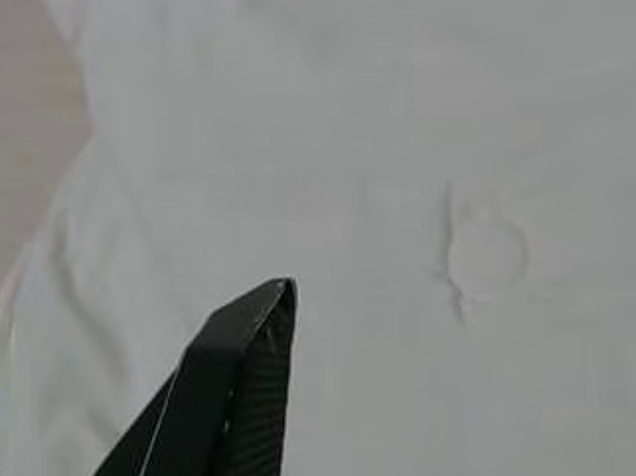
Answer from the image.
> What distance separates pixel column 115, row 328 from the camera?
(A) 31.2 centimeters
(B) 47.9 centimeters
B
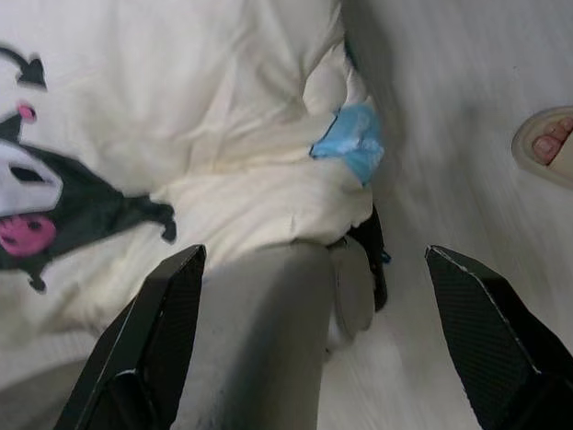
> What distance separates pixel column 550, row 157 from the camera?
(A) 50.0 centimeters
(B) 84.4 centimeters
A
